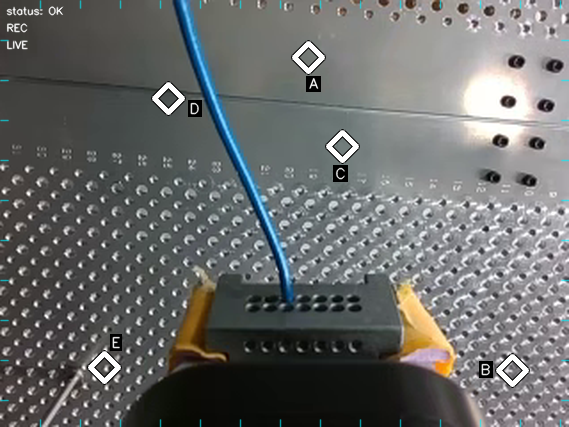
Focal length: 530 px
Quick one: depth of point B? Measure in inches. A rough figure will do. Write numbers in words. Nineteen inches.
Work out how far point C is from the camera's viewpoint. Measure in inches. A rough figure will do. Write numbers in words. Seventeen inches.
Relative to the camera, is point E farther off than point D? Yes.
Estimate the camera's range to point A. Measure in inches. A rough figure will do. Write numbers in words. Sixteen inches.
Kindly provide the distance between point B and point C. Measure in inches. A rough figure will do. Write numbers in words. Ten inches.
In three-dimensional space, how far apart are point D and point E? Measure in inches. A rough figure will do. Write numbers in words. Ten inches.
